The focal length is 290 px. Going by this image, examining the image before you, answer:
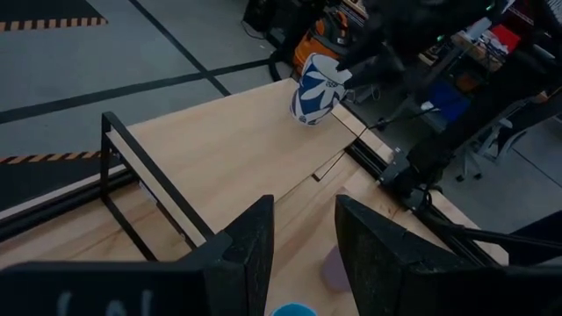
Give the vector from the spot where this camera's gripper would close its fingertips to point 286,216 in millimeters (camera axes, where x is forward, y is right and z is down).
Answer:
(460, -2, 92)

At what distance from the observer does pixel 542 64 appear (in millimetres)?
480

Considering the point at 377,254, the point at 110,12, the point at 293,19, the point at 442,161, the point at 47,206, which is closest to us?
the point at 377,254

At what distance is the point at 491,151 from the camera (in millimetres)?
2732

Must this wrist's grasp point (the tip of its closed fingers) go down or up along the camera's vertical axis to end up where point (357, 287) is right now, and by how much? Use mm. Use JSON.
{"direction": "down", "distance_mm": 19}

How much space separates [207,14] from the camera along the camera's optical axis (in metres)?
2.781

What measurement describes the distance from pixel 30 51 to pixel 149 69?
0.623m

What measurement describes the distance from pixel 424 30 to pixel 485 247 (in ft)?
2.259

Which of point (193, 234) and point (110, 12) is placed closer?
point (193, 234)

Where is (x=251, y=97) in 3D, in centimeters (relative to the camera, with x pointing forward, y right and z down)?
(51.8, -5.7, -11.5)

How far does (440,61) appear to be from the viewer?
235.8cm

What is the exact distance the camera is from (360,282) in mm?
82

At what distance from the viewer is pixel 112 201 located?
44.3cm

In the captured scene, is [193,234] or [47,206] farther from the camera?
[47,206]

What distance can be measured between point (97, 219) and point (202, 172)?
19.1cm

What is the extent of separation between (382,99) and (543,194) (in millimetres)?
2317

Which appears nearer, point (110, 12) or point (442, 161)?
point (442, 161)

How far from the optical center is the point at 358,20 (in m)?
2.694

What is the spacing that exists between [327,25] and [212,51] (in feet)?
3.431

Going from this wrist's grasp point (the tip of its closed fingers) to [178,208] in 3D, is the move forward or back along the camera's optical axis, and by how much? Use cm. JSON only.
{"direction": "forward", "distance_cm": 21.3}

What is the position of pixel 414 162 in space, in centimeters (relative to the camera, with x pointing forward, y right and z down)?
(70.3, 32.6, 0.5)

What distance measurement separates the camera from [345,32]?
2.537 meters

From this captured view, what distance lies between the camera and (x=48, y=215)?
0.387m

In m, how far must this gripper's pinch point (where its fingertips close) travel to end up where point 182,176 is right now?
0.278

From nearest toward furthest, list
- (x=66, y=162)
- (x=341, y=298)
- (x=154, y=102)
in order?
(x=341, y=298) → (x=66, y=162) → (x=154, y=102)

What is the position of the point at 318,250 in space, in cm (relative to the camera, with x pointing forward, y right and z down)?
(54.9, 6.9, 17.3)

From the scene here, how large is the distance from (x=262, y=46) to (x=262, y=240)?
3021mm
